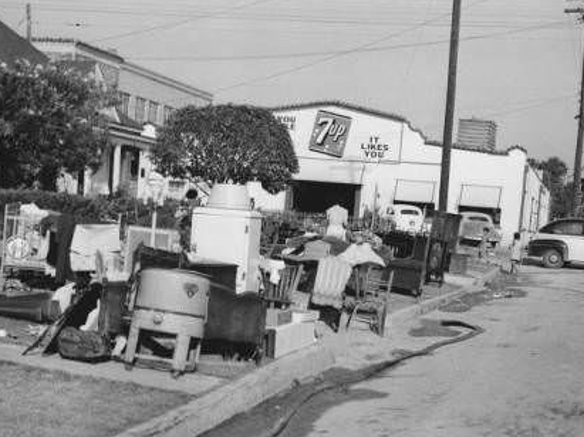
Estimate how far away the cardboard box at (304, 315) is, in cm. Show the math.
Endpoints: (291, 316), (319, 315)
True size ≈ 33.9 cm
Apparent size = √((319 - 291)² + (316 - 315)²) = 28 px
Focal length ≈ 940 px
Depth = focal length · true size / apparent size = 940 · 33.9 / 28 = 1138.1 cm
